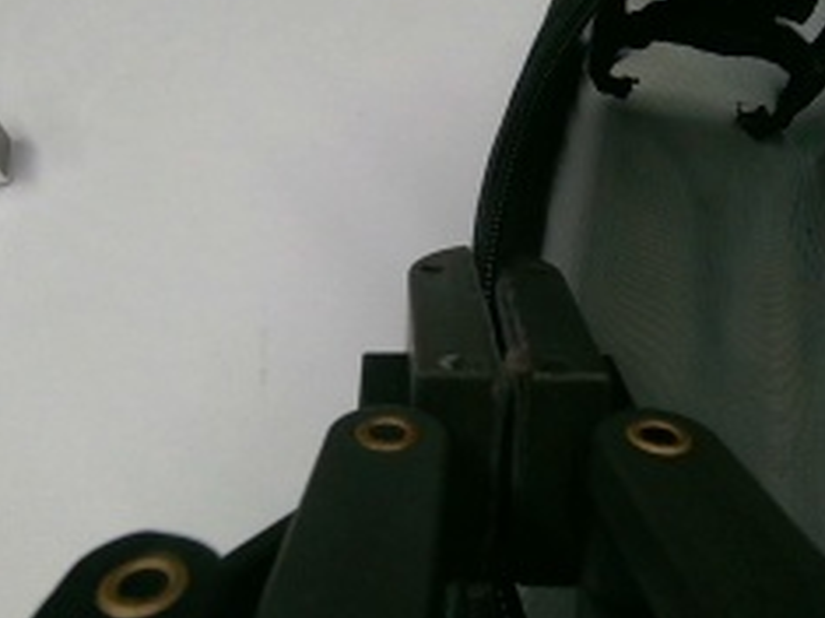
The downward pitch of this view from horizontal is 62 deg.
